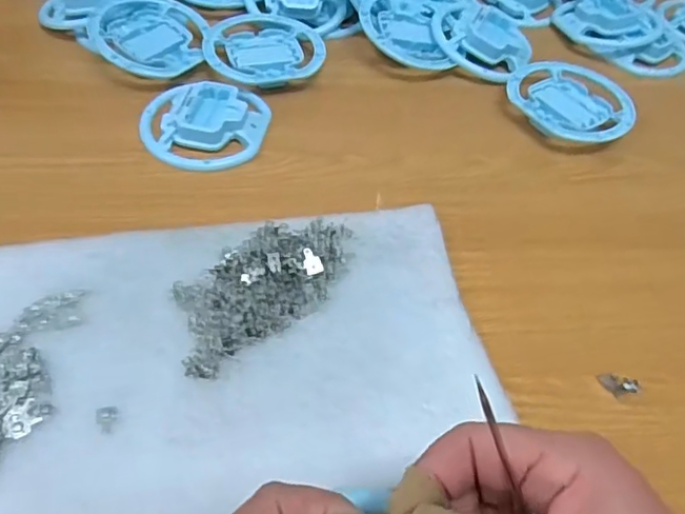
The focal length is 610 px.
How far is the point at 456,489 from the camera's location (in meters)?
0.230

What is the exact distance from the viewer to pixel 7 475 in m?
0.300

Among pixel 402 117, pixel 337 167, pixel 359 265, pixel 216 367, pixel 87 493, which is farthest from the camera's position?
pixel 402 117

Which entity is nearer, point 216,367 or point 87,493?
point 87,493

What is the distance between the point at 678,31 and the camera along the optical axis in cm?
66.0

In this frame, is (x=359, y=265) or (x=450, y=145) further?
(x=450, y=145)

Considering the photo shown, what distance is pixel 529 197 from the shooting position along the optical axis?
1.538 ft

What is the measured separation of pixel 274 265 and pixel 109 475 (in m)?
0.150

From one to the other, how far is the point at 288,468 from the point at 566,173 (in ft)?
1.069

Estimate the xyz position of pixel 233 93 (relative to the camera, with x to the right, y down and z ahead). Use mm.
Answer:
(-90, -134, 489)

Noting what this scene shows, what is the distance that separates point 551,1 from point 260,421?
582 mm

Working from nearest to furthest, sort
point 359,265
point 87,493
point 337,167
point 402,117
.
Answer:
point 87,493 < point 359,265 < point 337,167 < point 402,117

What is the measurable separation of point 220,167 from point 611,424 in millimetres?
311

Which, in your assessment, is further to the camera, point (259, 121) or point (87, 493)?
point (259, 121)

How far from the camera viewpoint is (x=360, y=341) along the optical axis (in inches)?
14.40

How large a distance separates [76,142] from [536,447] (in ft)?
1.371

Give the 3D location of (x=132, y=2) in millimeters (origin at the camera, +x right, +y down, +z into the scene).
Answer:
(-196, -236, 548)

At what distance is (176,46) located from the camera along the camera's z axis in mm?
533

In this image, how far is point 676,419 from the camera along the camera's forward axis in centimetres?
36.8

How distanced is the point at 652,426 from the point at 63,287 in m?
0.360

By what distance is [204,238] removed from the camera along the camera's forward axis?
403mm

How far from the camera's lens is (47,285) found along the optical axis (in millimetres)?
370

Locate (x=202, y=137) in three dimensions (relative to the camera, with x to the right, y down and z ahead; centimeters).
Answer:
(-10.8, -9.2, 46.2)
